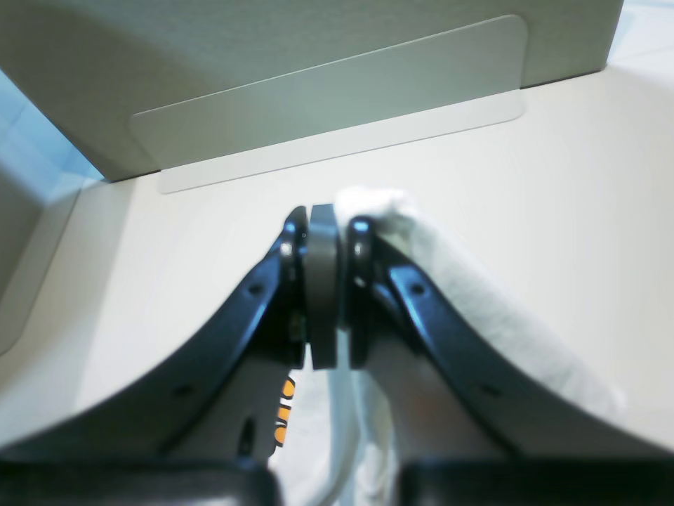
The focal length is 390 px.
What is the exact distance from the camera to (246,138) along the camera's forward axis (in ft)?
1.83

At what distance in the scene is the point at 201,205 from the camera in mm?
540

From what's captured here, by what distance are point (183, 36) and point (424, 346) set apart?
0.51 meters

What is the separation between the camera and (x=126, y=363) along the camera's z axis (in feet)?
1.37

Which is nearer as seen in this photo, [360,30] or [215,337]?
[215,337]

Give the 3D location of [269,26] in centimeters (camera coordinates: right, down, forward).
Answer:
(-7.7, -25.8, 44.3)

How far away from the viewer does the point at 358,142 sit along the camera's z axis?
1.707 ft

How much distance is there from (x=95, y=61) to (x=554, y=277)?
570 mm

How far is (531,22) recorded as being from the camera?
42.9 centimetres

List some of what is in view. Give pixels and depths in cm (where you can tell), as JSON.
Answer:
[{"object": "white t-shirt", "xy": [470, 303]}, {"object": "grey box-like bin", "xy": [260, 56], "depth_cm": 47.0}]

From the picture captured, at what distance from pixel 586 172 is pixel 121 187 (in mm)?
639

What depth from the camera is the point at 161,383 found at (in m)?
0.06

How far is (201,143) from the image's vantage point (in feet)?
1.86

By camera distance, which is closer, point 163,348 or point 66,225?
point 163,348

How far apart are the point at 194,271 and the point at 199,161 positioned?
0.20m

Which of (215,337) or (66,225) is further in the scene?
(66,225)

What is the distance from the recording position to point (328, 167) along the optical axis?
51.4 cm

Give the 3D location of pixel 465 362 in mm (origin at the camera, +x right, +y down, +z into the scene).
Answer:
(22, 18, 64)
